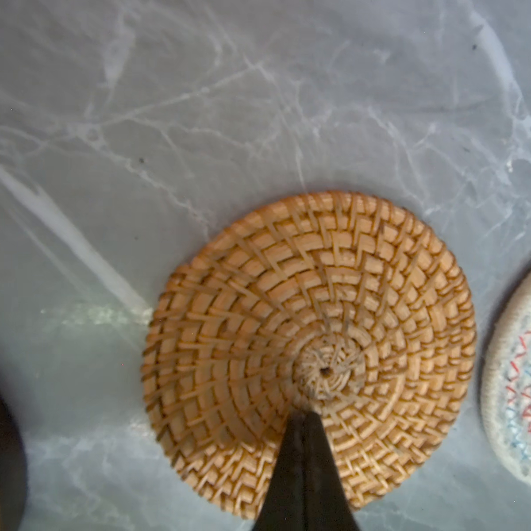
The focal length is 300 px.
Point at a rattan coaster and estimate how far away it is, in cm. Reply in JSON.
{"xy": [317, 312], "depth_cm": 9.0}
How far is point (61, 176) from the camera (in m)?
0.073
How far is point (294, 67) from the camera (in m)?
0.081
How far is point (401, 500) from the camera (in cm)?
12.0
